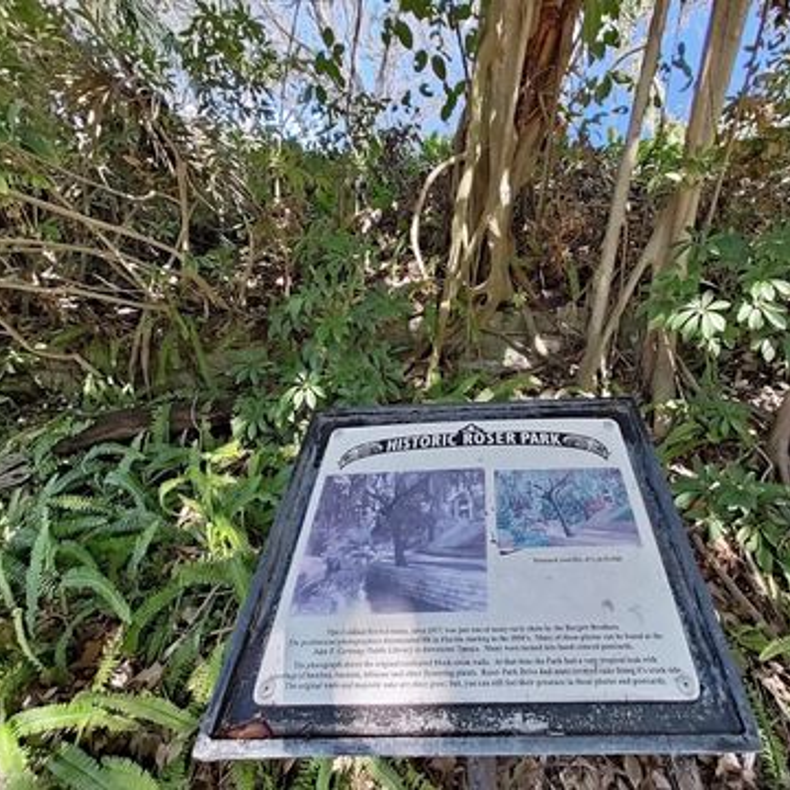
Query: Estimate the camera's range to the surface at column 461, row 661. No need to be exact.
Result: 32 in
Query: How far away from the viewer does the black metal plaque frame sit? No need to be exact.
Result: 30 in
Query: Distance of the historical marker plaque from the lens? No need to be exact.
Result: 34 in
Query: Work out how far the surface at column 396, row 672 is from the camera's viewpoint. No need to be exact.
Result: 31 in
